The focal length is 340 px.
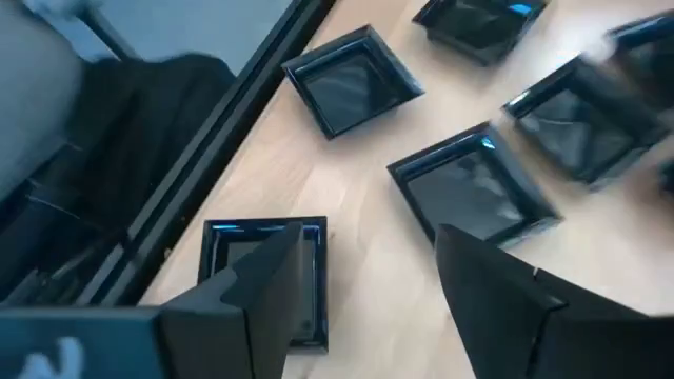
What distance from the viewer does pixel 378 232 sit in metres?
0.17

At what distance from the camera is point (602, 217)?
0.17 m

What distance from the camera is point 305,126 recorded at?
0.20 m

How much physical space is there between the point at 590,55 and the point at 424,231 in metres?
0.15

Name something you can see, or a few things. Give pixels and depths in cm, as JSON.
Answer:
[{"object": "small flat squares", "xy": [462, 190], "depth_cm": 16.8}]

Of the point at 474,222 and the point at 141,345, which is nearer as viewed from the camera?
the point at 141,345

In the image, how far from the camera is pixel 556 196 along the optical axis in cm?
17.2

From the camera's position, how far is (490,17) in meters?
0.21

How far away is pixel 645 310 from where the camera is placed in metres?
0.15

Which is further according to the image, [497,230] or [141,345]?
[497,230]

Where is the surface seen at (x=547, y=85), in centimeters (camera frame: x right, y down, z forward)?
(11.5, -5.6, 18.4)

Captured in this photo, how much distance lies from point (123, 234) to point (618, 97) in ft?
0.88

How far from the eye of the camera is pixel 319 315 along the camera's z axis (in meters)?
0.15

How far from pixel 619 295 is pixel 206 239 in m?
0.19

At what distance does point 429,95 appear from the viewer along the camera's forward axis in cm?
19.5

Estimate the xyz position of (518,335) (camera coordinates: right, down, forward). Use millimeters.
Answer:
(36, 29, 66)

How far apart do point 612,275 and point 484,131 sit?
0.09 m
